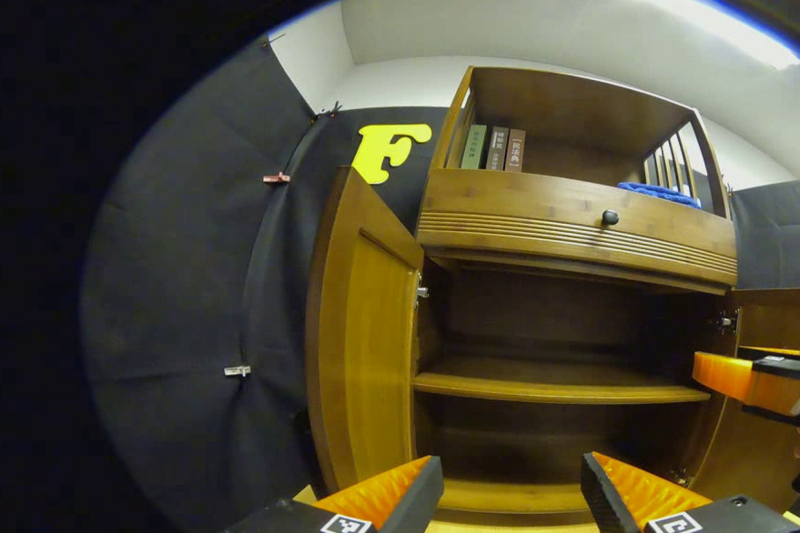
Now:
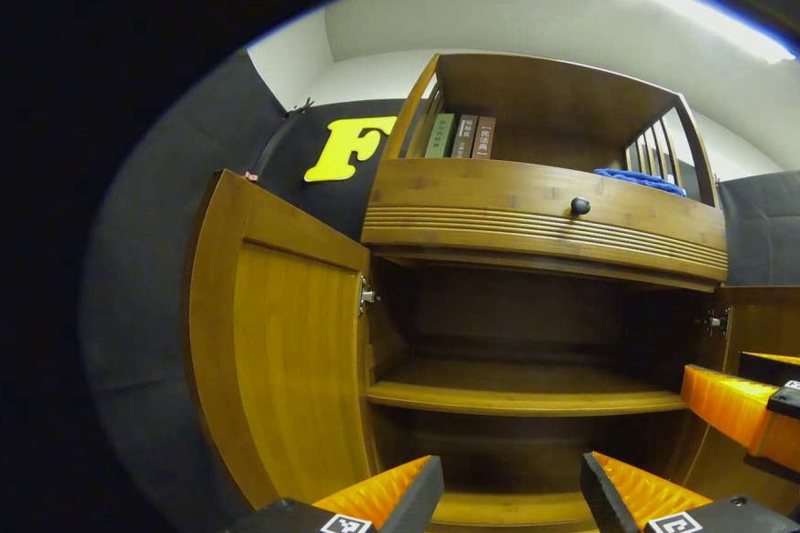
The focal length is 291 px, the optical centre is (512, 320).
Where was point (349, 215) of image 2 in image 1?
hidden
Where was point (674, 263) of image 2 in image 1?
[690, 268]
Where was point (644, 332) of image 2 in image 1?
[662, 333]
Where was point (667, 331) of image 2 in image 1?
[683, 331]
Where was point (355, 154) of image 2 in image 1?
[387, 159]
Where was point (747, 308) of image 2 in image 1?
[755, 309]
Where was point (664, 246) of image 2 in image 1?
[682, 253]
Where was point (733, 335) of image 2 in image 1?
[741, 333]
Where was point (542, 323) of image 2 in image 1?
[567, 324]
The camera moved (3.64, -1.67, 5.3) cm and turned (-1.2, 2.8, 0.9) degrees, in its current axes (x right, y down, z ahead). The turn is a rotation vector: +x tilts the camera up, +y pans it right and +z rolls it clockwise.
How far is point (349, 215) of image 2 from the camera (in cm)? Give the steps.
Match in image 1: hidden, so can't triangulate
Depth by eye: about 72.7 cm
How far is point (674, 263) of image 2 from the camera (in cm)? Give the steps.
Match in image 1: (690, 268)
Lens distortion: too large to triangulate
Depth by eye: about 36.6 cm
